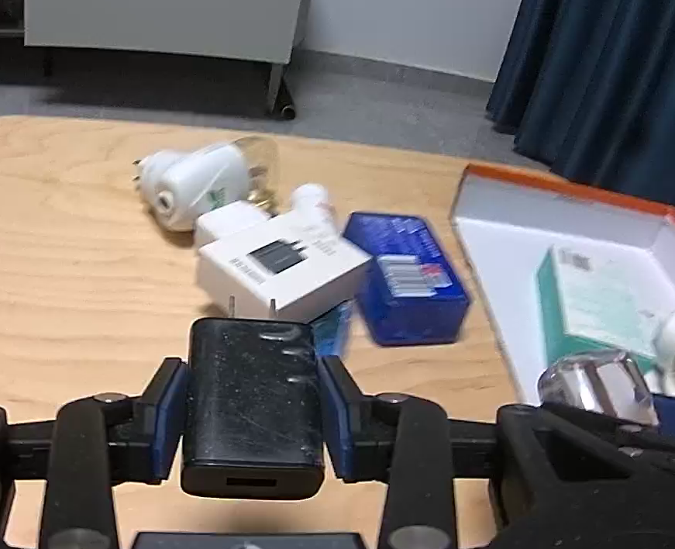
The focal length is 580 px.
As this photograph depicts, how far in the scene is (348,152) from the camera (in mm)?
508

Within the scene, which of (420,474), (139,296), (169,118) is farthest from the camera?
(169,118)

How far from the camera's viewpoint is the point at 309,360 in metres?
0.147

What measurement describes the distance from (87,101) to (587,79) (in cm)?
127.6

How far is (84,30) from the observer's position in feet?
3.499

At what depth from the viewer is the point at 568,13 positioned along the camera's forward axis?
4.452 ft

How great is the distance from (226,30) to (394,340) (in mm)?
1018

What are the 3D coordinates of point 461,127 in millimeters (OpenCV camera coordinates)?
(375, -427, 1649)

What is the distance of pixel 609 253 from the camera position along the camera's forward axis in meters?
0.478

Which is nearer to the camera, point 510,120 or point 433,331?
point 433,331

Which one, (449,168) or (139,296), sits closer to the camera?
(139,296)

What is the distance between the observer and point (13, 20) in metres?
1.150

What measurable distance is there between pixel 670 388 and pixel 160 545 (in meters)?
0.386

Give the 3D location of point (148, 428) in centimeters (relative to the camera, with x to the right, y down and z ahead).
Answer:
(-3.6, 3.0, 10.6)

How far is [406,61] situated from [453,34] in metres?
0.182

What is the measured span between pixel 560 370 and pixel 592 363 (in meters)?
0.013

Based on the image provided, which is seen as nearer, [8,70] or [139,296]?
[139,296]

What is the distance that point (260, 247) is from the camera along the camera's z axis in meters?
0.305

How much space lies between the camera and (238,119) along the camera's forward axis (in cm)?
137.0

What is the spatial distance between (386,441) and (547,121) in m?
1.598

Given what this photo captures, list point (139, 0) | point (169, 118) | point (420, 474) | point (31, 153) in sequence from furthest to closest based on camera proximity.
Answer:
point (169, 118) > point (139, 0) > point (31, 153) > point (420, 474)

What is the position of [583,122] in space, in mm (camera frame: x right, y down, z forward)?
(634, -371, 1341)

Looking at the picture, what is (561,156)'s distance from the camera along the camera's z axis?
1.427 m
